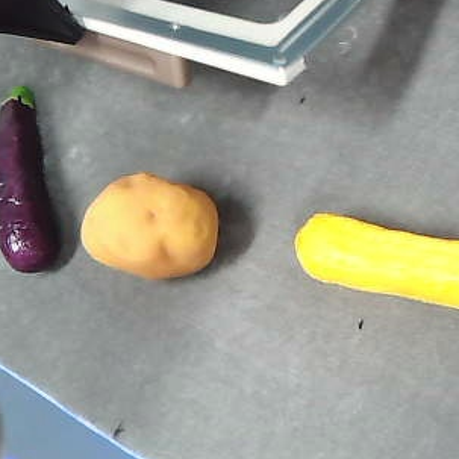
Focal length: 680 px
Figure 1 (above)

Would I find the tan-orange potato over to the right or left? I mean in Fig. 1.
left
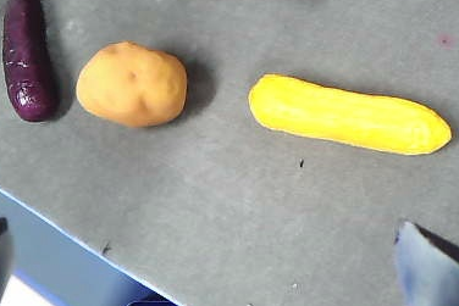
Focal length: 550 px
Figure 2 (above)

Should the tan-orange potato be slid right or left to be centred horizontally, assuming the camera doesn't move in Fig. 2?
right
